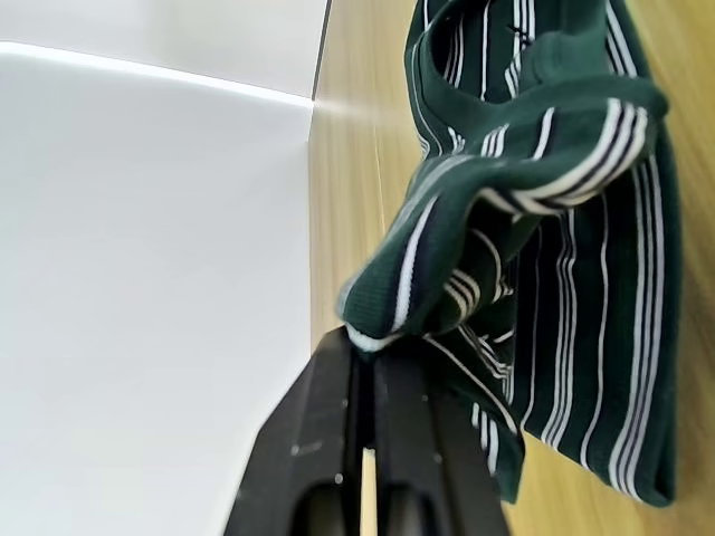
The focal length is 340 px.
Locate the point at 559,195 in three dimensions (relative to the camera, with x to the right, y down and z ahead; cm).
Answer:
(4.6, -2.2, 7.8)

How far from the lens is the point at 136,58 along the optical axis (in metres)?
0.707

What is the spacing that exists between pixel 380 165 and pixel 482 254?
30.6 cm

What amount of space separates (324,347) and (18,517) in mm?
712

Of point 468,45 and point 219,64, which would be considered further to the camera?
point 219,64

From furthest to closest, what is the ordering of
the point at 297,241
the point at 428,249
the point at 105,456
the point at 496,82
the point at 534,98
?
the point at 297,241 > the point at 105,456 > the point at 496,82 > the point at 534,98 > the point at 428,249

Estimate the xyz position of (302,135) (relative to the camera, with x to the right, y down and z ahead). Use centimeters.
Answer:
(-14.1, -36.7, 79.9)

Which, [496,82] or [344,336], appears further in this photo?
[496,82]

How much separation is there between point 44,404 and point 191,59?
0.723 m

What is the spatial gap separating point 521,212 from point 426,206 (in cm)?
2.6

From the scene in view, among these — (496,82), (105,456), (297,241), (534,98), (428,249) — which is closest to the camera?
(428,249)

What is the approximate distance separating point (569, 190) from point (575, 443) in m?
0.114

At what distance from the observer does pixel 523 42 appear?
0.173m

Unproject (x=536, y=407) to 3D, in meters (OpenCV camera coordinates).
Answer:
(0.080, 0.053, 0.156)

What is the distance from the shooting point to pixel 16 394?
50.7 cm

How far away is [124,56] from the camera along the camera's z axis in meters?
0.699

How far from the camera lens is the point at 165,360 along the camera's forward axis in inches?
23.24

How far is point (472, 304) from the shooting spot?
8.4 centimetres

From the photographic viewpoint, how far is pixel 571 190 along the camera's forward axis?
0.258ft

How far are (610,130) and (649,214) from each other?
6.1cm

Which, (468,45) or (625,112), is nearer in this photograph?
(625,112)

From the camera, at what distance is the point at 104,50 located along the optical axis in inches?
26.91

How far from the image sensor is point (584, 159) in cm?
8.0
